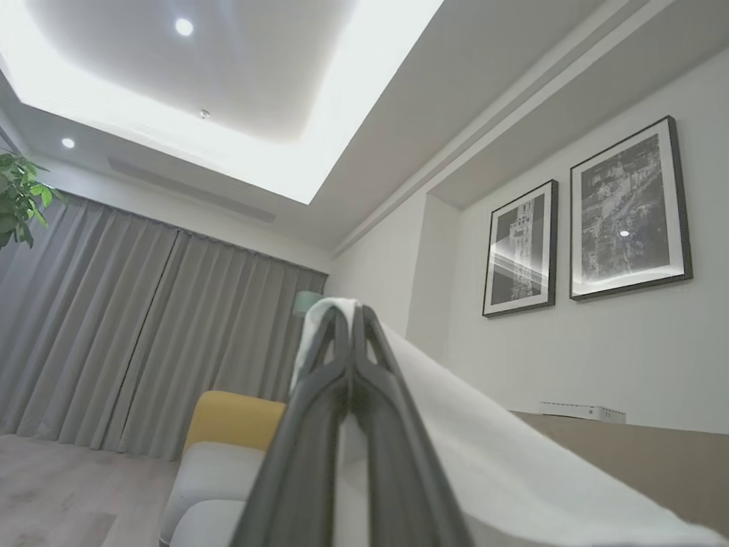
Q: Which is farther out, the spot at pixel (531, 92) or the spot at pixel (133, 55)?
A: In this photo, of the spot at pixel (531, 92) and the spot at pixel (133, 55), the more distant one is the spot at pixel (133, 55).
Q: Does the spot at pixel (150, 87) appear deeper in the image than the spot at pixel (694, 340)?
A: yes
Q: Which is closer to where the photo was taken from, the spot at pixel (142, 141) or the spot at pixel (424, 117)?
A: Of the spot at pixel (142, 141) and the spot at pixel (424, 117), nearest the camera position is the spot at pixel (424, 117).
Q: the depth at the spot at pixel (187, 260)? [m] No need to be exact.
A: From the viewpoint of this photo, the spot at pixel (187, 260) is 3.5 metres away.
